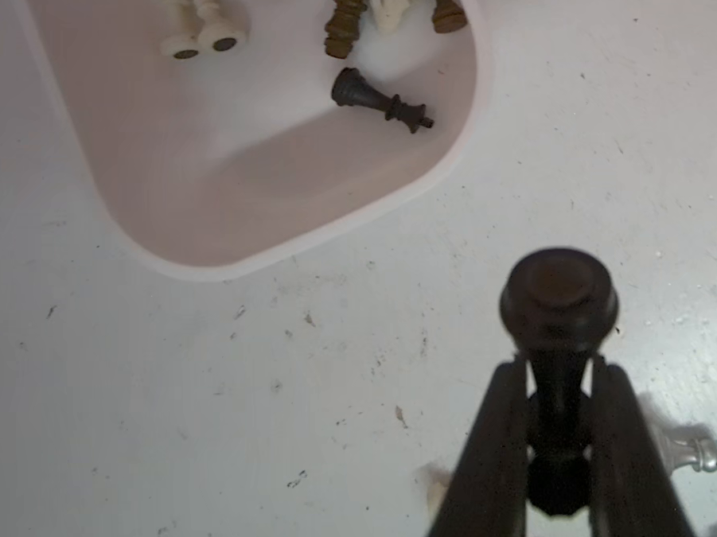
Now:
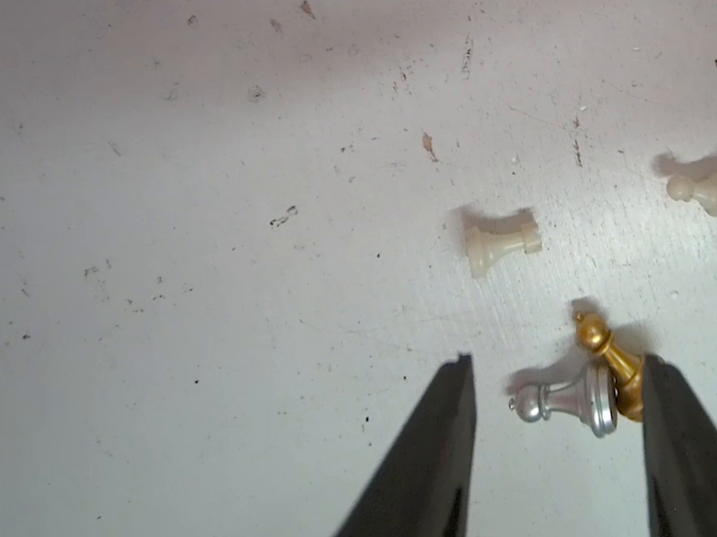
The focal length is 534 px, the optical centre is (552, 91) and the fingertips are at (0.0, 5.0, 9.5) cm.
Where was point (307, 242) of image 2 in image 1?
[314, 499]
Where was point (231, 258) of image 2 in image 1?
[260, 515]
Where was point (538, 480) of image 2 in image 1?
out of view
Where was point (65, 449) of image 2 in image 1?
out of view
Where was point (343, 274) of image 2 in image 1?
[341, 526]
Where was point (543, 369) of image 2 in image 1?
out of view
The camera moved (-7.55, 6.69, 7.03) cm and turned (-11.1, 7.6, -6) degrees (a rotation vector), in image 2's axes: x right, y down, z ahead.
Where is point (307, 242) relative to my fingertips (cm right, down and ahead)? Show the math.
Match in image 1: (314, 499)
Lens distortion: small, but non-square pixels can throw off triangulation
Depth ≈ 20.1 cm
Right of the camera ≈ -9.2 cm
Down from the camera ≈ 5.3 cm
Offset = (right, down, depth) - fingertips = (-9.2, 5.3, 20.1) - (0.0, 5.0, 9.5) = (-9.2, 0.3, 10.6) cm
Is that point where the fingertips would close? no
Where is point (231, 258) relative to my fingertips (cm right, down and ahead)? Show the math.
Match in image 1: (260, 515)
Lens distortion: small, but non-square pixels can throw off triangulation
Depth ≈ 20.0 cm
Right of the camera ≈ -12.1 cm
Down from the camera ≈ 5.9 cm
Offset = (right, down, depth) - fingertips = (-12.1, 5.9, 20.0) - (0.0, 5.0, 9.5) = (-12.1, 0.9, 10.5) cm
Is that point where the fingertips would close? no
